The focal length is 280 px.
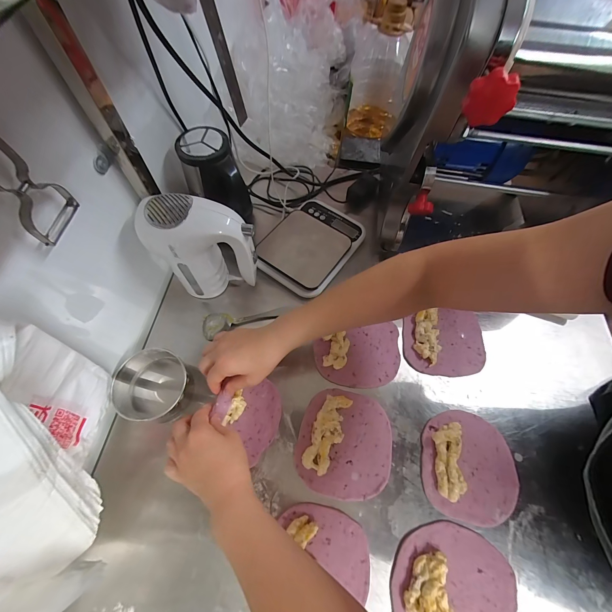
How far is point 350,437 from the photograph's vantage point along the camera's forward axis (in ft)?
1.340

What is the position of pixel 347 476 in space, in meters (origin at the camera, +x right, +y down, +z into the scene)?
(0.057, 0.236, 0.387)

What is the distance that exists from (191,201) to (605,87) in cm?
47.0

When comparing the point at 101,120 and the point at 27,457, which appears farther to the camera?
the point at 101,120

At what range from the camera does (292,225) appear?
52.9cm

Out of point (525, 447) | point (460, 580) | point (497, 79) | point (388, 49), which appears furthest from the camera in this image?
point (388, 49)

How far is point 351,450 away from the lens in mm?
401

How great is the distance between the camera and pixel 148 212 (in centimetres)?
34.6

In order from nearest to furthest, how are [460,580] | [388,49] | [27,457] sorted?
[27,457] < [460,580] < [388,49]

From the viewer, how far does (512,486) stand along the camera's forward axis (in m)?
0.386

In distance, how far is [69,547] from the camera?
29.0 cm

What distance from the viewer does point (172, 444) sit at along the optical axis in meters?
0.353

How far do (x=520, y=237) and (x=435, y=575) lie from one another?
391 millimetres

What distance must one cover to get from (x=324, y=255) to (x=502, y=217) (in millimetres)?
478

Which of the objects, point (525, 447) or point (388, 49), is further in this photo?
point (388, 49)

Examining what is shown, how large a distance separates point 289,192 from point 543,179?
517mm

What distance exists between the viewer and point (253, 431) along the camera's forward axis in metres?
0.407

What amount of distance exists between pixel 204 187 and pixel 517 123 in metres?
0.439

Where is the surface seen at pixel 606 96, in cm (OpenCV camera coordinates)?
(32.0, -22.3, 29.8)

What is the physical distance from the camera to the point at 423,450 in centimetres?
40.6

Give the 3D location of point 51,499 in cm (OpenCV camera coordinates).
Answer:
(-23.5, 17.9, 25.8)

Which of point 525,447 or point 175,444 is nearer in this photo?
point 175,444

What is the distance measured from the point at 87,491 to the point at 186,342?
33.7cm
